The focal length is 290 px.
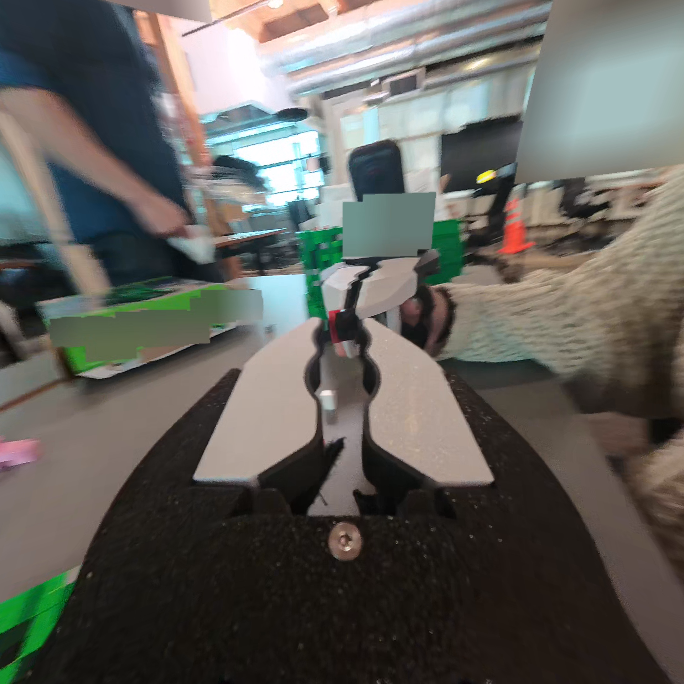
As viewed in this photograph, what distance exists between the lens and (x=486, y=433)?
0.241 ft

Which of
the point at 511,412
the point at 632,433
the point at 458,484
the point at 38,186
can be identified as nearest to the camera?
the point at 458,484

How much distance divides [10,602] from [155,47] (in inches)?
180.95

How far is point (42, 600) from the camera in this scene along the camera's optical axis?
0.444ft

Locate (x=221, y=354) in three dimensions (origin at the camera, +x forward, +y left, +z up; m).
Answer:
(0.409, 0.172, -0.018)

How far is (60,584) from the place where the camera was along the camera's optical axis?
0.461 feet

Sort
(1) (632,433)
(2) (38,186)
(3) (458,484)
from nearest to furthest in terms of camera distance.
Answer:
(3) (458,484) < (1) (632,433) < (2) (38,186)

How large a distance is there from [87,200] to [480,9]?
4.88 metres

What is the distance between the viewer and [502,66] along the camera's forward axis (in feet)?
14.48

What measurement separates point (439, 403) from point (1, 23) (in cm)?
109.0

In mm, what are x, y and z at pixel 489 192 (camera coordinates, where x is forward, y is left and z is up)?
(4205, -2163, 2195)

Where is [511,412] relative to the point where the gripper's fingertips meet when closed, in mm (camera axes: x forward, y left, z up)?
(93, -139, -67)

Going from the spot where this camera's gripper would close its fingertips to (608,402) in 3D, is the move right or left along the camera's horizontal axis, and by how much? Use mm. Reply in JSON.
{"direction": "right", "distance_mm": 261}

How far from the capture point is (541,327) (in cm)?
27.2

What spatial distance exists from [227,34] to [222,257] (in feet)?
11.61

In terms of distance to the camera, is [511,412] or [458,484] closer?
[458,484]

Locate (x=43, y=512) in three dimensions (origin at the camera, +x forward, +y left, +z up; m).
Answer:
(0.200, 0.208, -0.119)

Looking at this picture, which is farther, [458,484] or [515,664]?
[458,484]

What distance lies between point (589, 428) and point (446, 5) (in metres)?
5.05

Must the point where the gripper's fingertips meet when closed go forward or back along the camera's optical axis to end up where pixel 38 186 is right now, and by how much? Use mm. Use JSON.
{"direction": "forward", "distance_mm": 2840}

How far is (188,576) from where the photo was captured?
1.78 inches

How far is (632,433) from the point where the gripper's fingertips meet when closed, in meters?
0.32

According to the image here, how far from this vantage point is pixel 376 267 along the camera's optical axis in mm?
229

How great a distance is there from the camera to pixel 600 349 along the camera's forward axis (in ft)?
0.85

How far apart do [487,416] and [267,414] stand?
2.36 inches

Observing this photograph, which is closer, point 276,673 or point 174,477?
point 276,673

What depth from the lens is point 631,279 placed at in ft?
0.86
